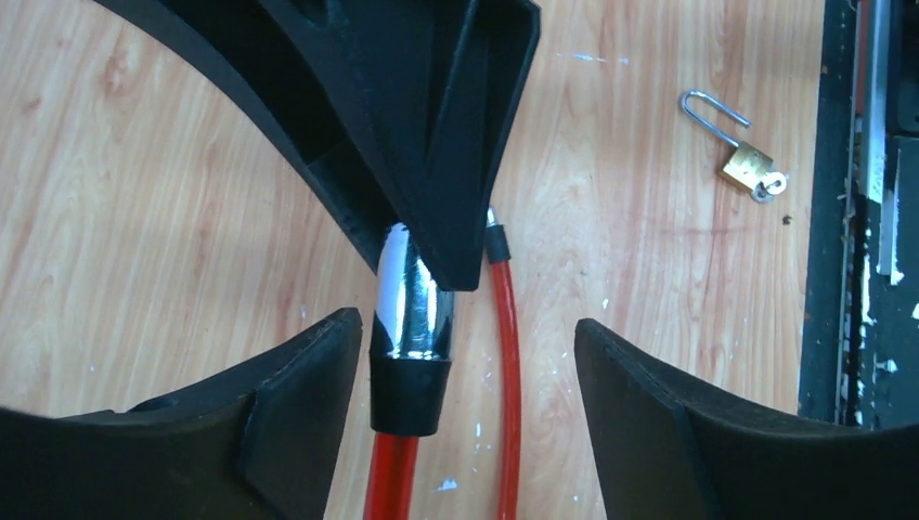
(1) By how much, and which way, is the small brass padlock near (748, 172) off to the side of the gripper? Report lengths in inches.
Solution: Right by 7.8 in.
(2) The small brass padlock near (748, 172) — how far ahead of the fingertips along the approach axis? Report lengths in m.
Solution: 0.186 m.
